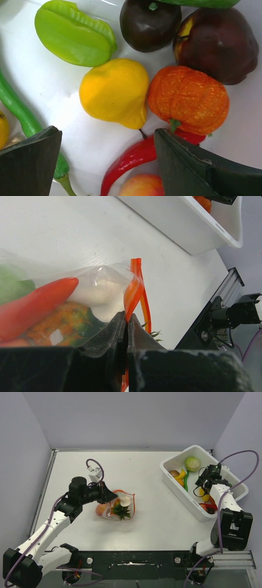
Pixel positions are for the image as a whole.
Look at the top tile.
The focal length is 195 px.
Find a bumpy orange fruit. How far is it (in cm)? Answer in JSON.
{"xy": [188, 99], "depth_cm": 17.7}
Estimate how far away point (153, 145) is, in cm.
22.2
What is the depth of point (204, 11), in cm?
18.1
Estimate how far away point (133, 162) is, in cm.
22.5
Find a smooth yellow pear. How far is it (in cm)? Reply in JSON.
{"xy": [114, 92], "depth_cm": 18.7}
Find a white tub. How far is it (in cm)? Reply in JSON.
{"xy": [56, 92], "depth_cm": 24.7}
